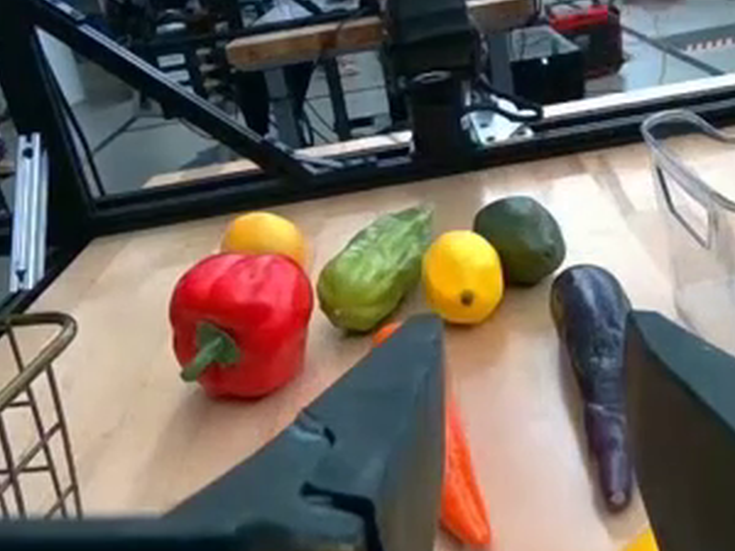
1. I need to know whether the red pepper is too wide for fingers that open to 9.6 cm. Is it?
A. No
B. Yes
A.
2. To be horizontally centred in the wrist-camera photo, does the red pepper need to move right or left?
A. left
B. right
B.
